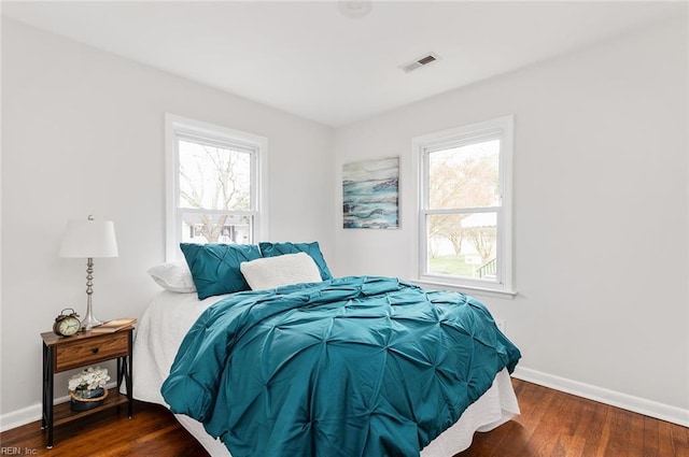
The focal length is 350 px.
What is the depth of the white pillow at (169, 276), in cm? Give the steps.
Opposite edges: (148, 274), (191, 274)
True size ≈ 29.9 cm
Apparent size = 191 - 148 = 43 px
Depth = focal length * true size / apparent size = 350 * 29.9 / 43 = 243.4 cm
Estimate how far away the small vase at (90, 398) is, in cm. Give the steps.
Opposite edges: (70, 399), (107, 394)
True size ≈ 22.8 cm
Apparent size = sqrt((107 - 70)^2 + (399 - 394)^2) = 37 px
Depth = focal length * true size / apparent size = 350 * 22.8 / 37 = 215.7 cm
